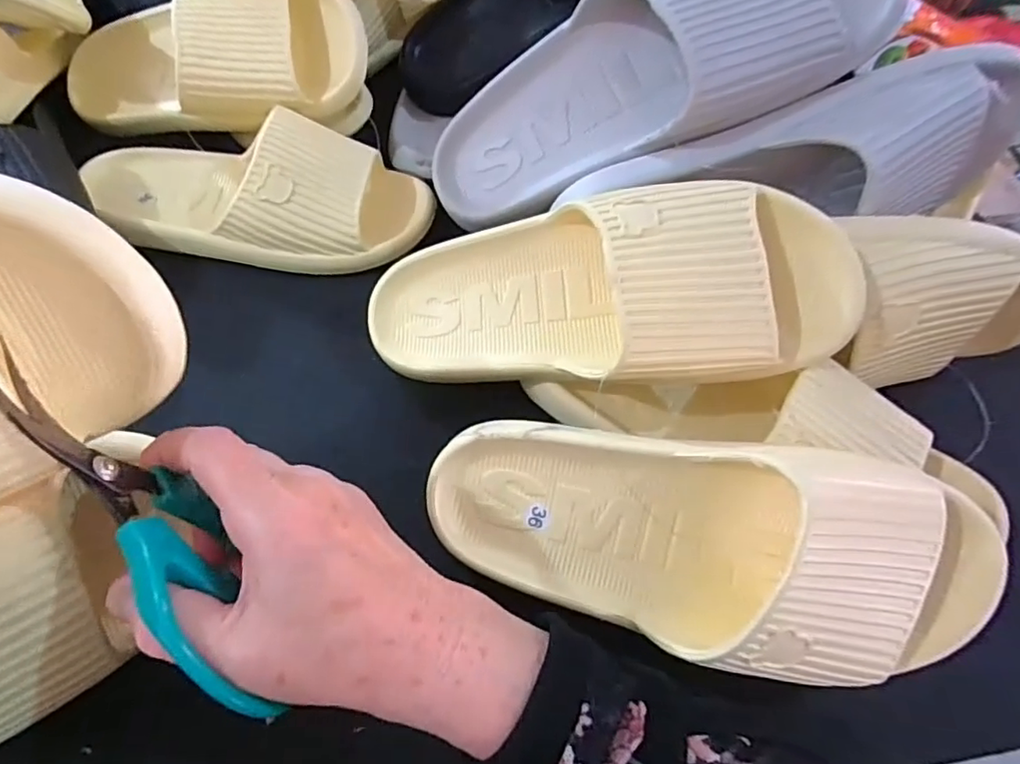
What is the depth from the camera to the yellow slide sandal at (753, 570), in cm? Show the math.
Edge pixels: (431, 526), (1007, 581)
True span parallel to the image plane ~ 25.6 cm
Span in pixels = sqrt((1007 - 431)**2 + (581 - 526)**2) = 579 px
Focal length ~ 600 px
Distance from the camera = focal length * true span / span in pixels = 600 * 25.6 / 579 = 26.5 cm
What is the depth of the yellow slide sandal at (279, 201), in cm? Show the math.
Edge pixels: (81, 167), (430, 228)
True span parallel to the image plane ~ 24.5 cm
Span in pixels = sqrt((430 - 81)**2 + (228 - 167)**2) = 354 px
Distance from the camera = focal length * true span / span in pixels = 600 * 24.5 / 354 = 41.5 cm
